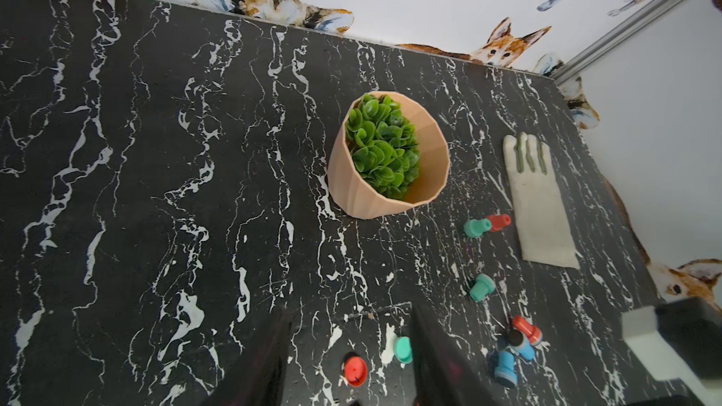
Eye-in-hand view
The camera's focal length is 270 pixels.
Sliding the red cap at 354,365 over to the potted plant at 389,158 would move it in the image in this vertical direction: up.
Horizontally, the gripper falls on this side of the potted plant at 389,158 in the photo: left
